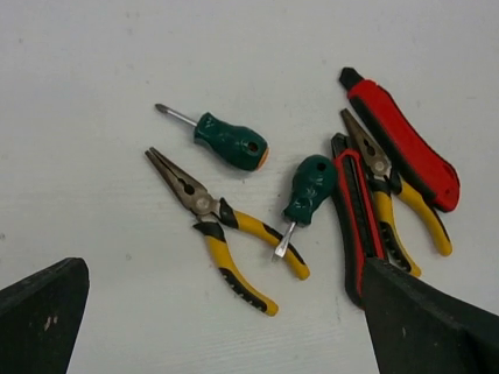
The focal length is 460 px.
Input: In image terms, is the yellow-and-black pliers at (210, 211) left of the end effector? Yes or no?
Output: yes
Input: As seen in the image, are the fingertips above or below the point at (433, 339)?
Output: above
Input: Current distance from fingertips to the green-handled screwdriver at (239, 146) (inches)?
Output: 8 in
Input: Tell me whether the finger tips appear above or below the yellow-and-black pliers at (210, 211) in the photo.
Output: below
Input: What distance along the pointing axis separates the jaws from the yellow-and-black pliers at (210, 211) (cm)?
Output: 15 cm
